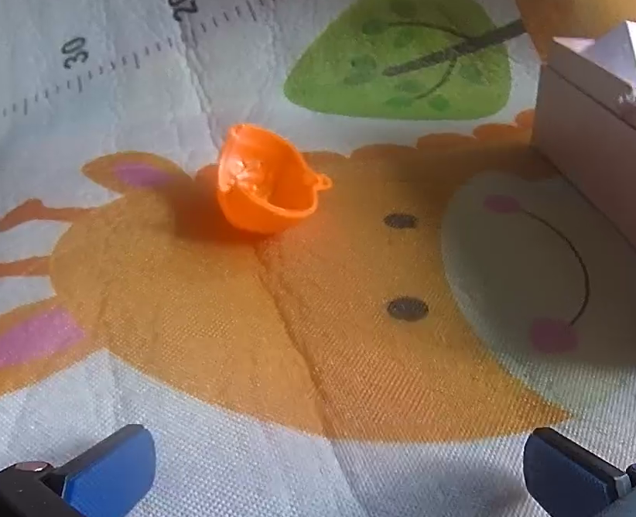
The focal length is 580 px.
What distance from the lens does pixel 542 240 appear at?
247 millimetres

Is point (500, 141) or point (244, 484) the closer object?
point (244, 484)

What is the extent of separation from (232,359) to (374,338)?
0.049 m

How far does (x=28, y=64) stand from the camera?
1.455ft

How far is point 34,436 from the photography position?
0.151 meters

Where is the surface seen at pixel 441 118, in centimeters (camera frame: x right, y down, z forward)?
(7.9, -9.1, 36.3)

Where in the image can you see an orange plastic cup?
(262, 179)

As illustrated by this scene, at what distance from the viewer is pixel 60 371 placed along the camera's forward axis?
0.567ft

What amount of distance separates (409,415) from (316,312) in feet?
0.186

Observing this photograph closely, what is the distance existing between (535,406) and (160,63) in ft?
1.251

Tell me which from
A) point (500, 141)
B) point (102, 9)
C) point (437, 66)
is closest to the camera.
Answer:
point (500, 141)

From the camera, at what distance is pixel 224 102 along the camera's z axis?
15.50 inches

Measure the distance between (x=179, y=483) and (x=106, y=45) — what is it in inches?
16.09

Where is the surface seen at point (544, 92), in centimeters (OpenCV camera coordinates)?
(12.8, -9.6, 30.2)

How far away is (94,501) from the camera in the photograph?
0.329ft

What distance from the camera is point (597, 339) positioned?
194 mm

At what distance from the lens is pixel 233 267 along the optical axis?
9.08 inches

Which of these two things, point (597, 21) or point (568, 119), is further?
point (597, 21)
